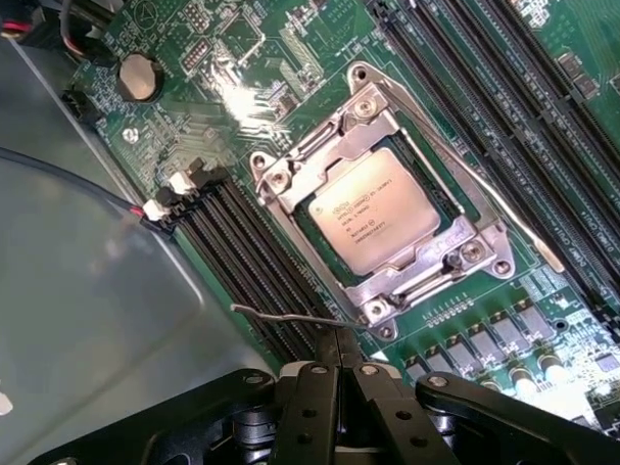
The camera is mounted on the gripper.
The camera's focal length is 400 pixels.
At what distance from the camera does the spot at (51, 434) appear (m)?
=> 0.117 metres
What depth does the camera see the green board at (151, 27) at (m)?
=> 0.183 metres
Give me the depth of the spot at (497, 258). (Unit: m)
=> 0.160 metres
